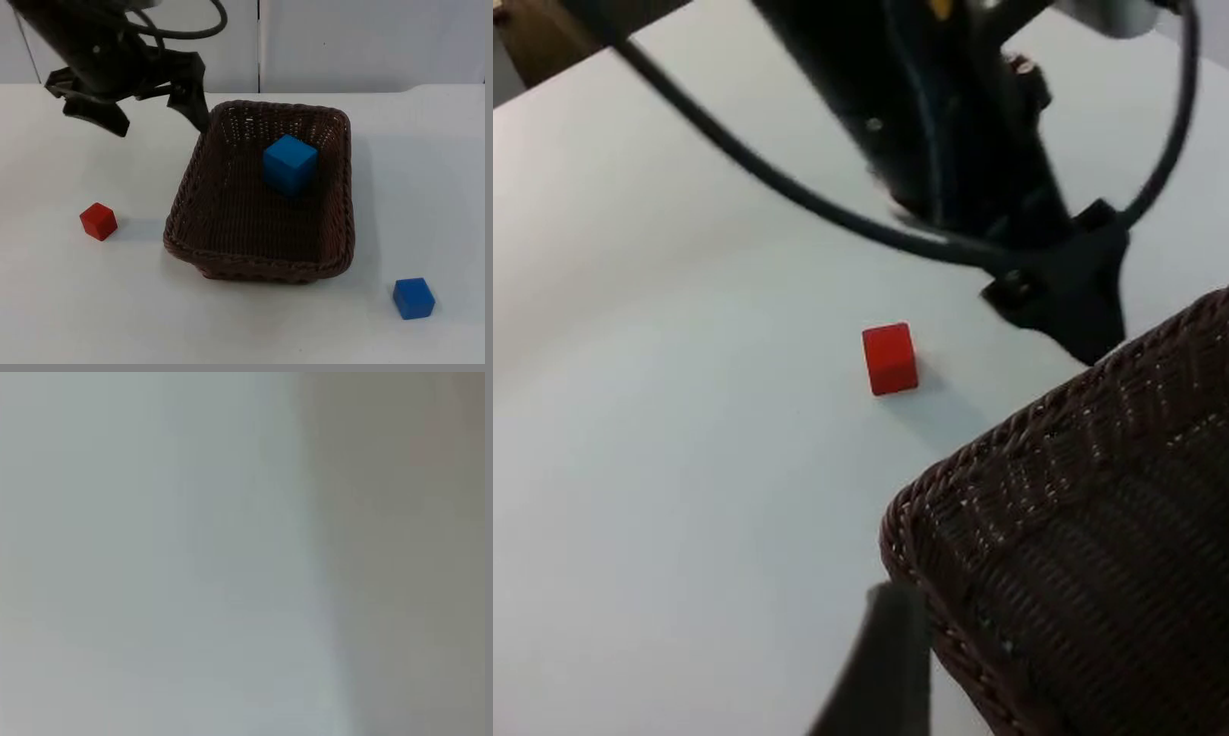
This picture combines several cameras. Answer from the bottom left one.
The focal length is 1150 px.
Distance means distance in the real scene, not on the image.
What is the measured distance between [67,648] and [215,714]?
34mm

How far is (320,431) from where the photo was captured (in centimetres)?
24.8

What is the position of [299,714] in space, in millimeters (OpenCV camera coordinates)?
(12, 34, 247)

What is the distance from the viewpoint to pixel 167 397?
0.797ft

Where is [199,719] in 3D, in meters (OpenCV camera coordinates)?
(-0.009, 0.035, 0.244)

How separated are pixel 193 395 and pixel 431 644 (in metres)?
0.075

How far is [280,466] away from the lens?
24.7 centimetres

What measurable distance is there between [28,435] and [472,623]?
10.3 cm

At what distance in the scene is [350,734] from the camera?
0.249 meters

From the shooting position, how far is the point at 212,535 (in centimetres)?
24.4

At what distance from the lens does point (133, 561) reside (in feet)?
0.793

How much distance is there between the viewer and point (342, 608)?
249mm

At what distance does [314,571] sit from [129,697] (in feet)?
0.154

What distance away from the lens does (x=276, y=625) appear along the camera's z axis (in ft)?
0.808

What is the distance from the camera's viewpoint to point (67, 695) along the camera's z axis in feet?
0.787

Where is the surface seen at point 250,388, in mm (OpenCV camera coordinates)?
(2, -35, 245)

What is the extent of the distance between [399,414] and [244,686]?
0.068 metres

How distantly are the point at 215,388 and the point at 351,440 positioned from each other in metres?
0.031
